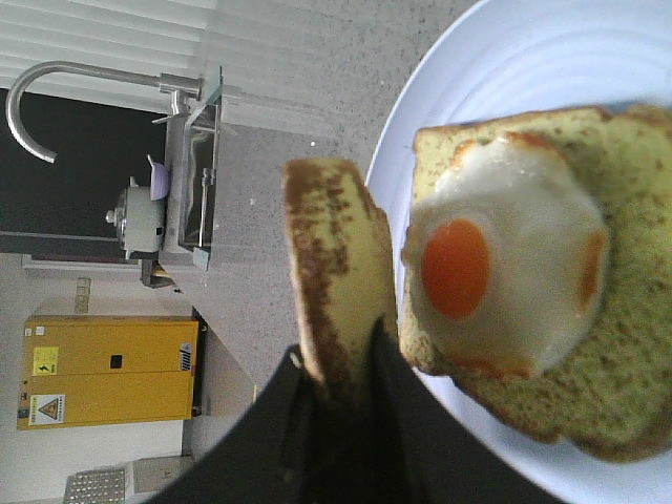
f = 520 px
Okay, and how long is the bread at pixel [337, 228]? The true length of the bread at pixel [337, 228], not its pixel size, is 0.053 m.
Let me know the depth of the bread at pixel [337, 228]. The distance from the camera to the bread at pixel [337, 228] is 0.103 m.
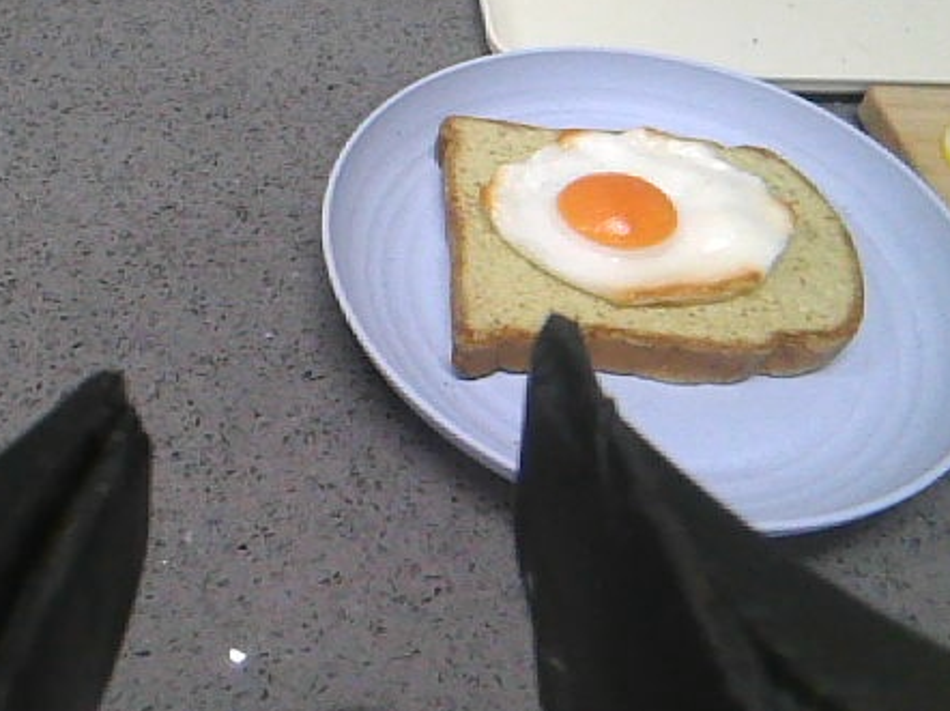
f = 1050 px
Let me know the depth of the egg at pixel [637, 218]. The distance from the camera to the egg at pixel [637, 218] is 0.358 m.
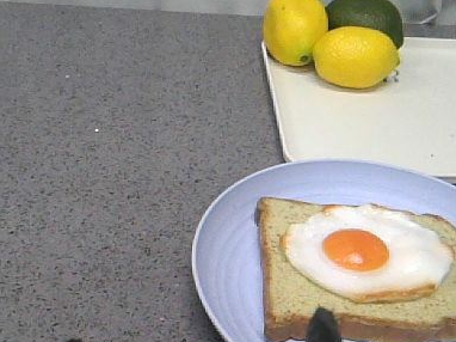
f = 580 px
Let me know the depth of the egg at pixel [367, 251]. The distance from the camera to the egg at pixel [367, 251] is 0.359 m.
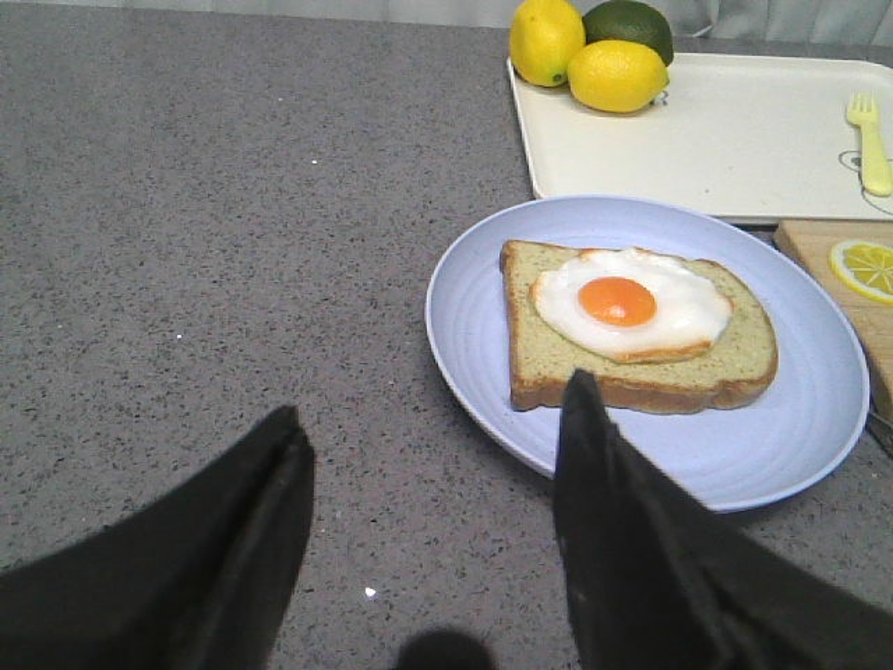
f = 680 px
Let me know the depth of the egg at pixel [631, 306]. The distance from the camera to the egg at pixel [631, 306] is 0.357 m.
